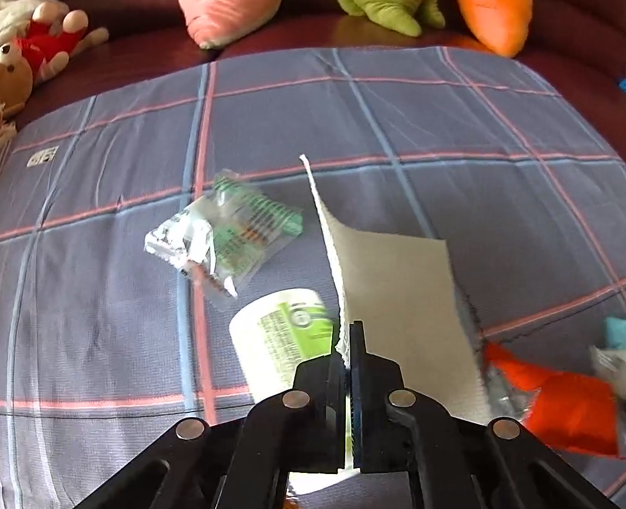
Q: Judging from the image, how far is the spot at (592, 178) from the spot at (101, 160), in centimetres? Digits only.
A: 54.6
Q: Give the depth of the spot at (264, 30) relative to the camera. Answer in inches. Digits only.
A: 23.9
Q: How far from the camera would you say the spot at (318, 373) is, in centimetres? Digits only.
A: 9.3
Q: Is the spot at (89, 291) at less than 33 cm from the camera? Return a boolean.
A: True
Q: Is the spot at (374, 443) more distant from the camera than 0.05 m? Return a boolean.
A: True
